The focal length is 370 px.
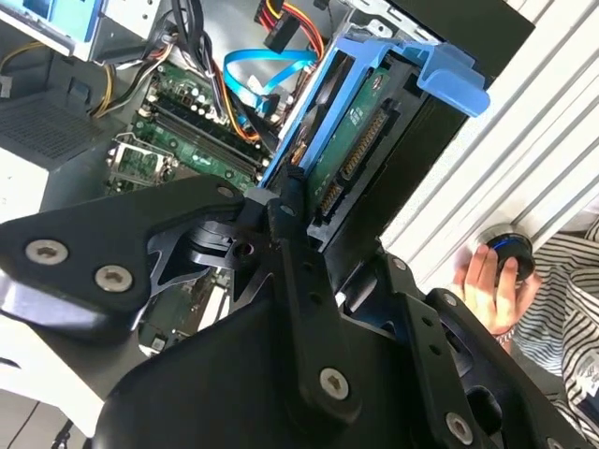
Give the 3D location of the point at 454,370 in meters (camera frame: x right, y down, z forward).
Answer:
(0.034, 0.033, 0.081)

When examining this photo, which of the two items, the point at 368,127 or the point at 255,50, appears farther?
the point at 255,50

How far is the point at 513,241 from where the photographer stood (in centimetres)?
47.4

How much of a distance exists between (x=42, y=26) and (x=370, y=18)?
0.743 feet

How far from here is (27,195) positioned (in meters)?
0.33

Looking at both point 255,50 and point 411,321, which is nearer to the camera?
point 411,321

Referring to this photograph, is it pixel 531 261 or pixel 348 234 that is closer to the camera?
pixel 348 234

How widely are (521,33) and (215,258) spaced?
0.24 m

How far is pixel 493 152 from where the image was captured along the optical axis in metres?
0.45

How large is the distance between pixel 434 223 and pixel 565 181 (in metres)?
0.17

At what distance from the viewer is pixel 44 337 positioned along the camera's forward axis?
0.06 meters

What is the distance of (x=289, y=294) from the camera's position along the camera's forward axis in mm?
79

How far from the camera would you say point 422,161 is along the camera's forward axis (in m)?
0.11

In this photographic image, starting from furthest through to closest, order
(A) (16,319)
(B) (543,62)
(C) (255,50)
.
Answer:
1. (B) (543,62)
2. (C) (255,50)
3. (A) (16,319)

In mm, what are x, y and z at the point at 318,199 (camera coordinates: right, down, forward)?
(7, -8, 132)

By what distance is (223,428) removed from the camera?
0.06 m

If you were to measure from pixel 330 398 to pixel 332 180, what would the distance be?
3.15 inches

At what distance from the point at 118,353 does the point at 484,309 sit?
0.50 metres

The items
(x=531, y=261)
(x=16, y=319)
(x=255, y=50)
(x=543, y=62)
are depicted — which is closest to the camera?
(x=16, y=319)

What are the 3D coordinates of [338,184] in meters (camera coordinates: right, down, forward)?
(0.014, -0.013, 0.125)

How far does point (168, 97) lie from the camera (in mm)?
416

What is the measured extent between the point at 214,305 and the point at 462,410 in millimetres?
467

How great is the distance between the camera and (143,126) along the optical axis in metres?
0.43
